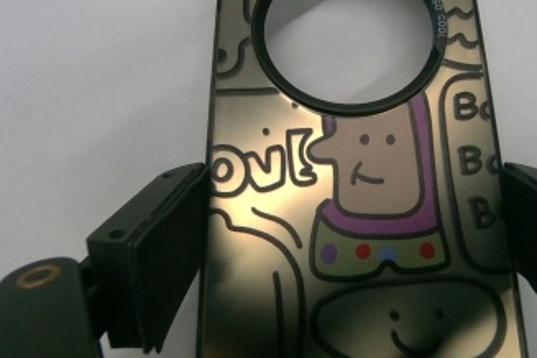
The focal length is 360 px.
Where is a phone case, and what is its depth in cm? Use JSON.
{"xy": [376, 293], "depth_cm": 7.8}
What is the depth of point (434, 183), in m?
0.084
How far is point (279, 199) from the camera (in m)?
0.084
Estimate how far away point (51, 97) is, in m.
0.115
